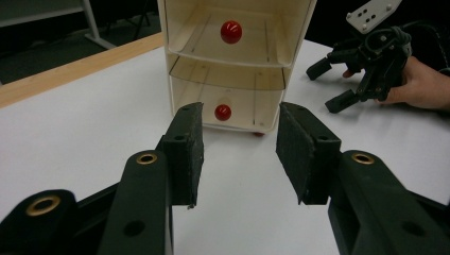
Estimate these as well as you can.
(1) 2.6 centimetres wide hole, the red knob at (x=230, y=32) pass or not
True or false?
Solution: true
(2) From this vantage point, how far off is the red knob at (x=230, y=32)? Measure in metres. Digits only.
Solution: 0.179
